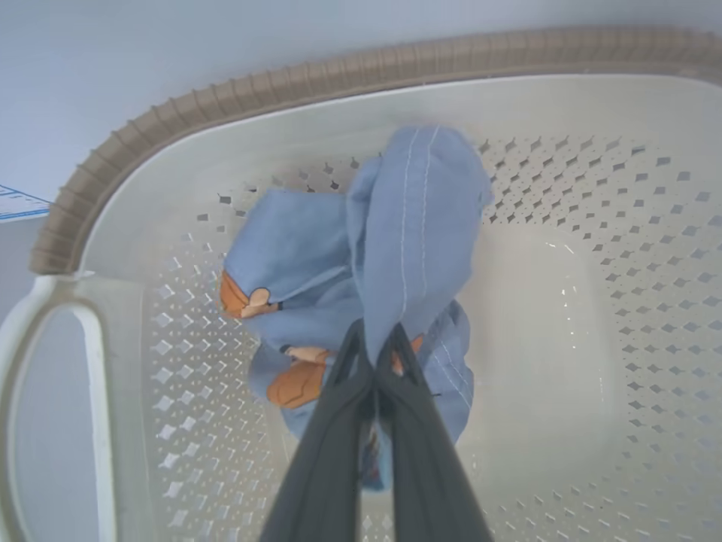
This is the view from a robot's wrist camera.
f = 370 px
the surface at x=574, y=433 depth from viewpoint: 20 cm.
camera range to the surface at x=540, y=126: 16 cm.
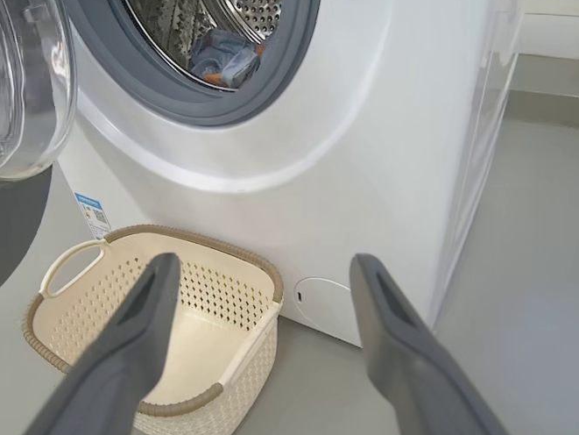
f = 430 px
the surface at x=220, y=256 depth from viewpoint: 54 cm.
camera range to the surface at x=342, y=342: 56 cm.
